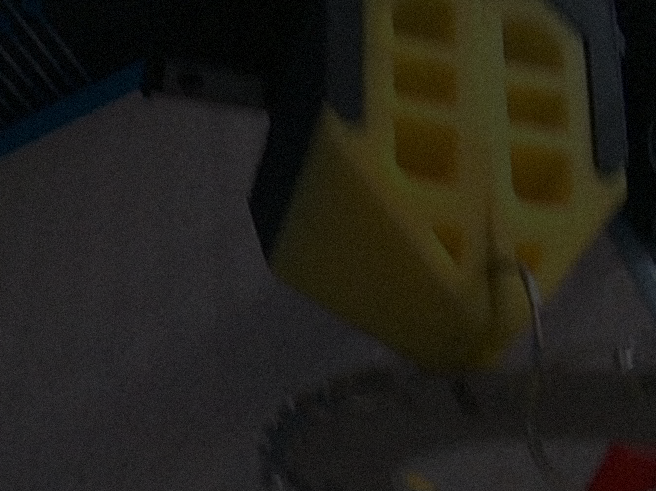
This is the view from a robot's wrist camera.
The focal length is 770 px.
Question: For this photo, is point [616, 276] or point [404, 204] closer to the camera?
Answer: point [404, 204]

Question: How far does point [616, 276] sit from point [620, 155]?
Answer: about 275 mm

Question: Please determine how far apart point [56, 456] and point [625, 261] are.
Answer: about 343 mm

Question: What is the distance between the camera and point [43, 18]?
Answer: about 712 mm

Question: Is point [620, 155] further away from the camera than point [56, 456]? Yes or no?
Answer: no

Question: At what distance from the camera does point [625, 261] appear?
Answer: about 388 mm

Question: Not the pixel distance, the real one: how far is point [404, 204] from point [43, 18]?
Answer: about 696 mm

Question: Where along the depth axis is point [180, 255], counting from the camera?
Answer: about 526 mm

